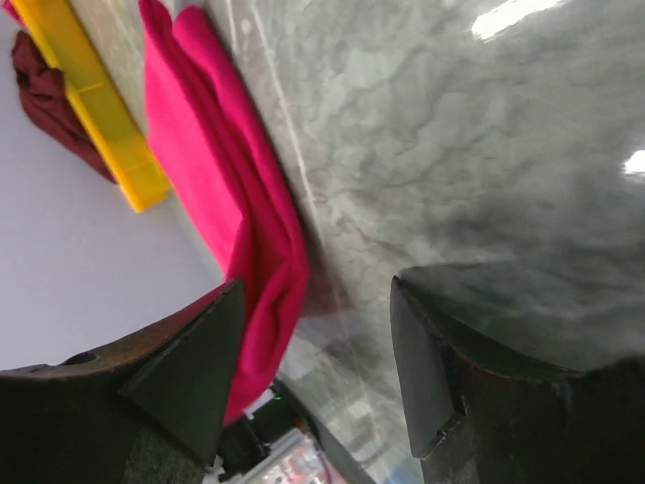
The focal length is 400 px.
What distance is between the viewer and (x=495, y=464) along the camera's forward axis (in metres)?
0.061

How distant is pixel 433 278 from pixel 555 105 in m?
0.069

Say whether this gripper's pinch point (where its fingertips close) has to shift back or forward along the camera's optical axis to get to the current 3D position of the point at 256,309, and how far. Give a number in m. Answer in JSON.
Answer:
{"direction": "forward", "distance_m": 0.050}

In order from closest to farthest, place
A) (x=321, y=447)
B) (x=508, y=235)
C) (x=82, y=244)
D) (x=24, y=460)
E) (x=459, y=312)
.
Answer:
(x=24, y=460) → (x=508, y=235) → (x=459, y=312) → (x=321, y=447) → (x=82, y=244)

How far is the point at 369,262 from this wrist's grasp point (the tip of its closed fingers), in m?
0.026

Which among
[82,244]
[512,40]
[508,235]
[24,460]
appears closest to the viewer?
[24,460]

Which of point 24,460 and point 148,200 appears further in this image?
point 148,200

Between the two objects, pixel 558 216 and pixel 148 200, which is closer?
pixel 558 216

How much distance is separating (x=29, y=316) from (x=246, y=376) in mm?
764

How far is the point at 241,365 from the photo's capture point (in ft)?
0.656

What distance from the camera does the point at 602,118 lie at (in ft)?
0.208

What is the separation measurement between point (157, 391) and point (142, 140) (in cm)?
61.4

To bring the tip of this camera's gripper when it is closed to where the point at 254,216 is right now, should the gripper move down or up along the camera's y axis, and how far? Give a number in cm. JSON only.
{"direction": "up", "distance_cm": 3.0}

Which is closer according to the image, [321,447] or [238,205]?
[238,205]

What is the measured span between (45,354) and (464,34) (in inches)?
36.89

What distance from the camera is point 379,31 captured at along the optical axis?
0.310ft

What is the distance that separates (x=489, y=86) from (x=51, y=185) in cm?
87.9

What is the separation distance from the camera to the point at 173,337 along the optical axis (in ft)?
0.297

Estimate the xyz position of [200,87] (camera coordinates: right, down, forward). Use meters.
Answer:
(-0.059, -0.069, 0.179)

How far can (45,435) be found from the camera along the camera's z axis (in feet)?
0.169

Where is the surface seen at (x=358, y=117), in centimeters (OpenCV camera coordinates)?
(0.8, -3.7, 11.9)

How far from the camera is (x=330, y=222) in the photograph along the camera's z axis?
17.4 cm

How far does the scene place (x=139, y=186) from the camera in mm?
597

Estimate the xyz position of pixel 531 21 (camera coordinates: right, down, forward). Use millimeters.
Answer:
(33, -36, 65)

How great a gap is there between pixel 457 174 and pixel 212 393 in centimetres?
8.7

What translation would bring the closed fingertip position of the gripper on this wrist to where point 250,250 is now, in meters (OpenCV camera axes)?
(-0.034, -0.013, 0.046)

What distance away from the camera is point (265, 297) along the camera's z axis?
196mm
